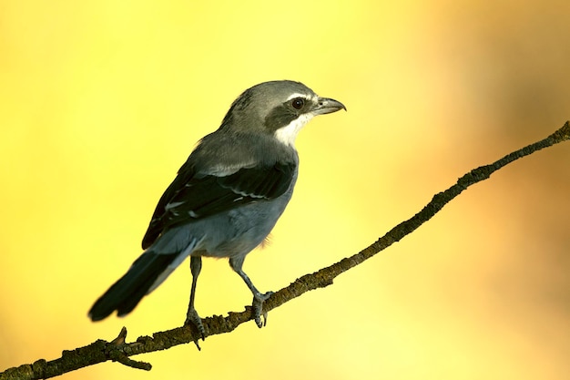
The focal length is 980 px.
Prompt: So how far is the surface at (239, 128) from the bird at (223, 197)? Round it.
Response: 8 centimeters

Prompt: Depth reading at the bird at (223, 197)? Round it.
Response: 54 centimeters

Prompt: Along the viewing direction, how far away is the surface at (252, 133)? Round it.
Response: 61 centimeters

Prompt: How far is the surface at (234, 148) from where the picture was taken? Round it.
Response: 58 centimeters

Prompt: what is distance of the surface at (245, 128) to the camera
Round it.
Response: 61 centimeters

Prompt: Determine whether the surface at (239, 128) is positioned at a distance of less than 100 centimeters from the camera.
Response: yes

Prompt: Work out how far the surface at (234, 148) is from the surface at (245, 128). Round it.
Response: 3 centimeters

